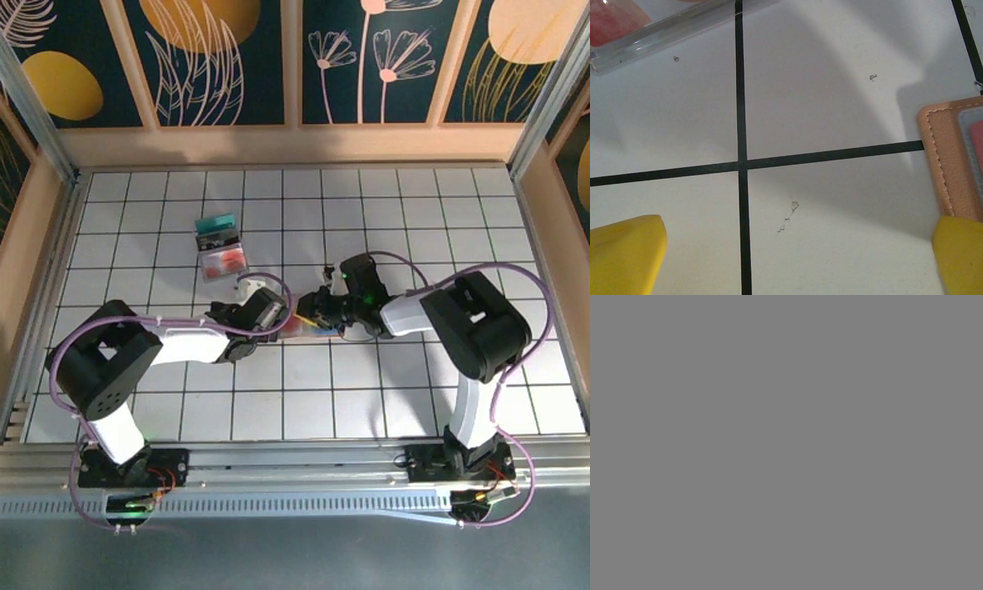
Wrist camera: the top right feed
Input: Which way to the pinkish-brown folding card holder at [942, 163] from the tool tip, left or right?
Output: Right.
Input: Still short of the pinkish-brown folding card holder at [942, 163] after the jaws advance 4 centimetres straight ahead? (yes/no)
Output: No.
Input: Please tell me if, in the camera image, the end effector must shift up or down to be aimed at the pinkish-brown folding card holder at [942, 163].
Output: Up.
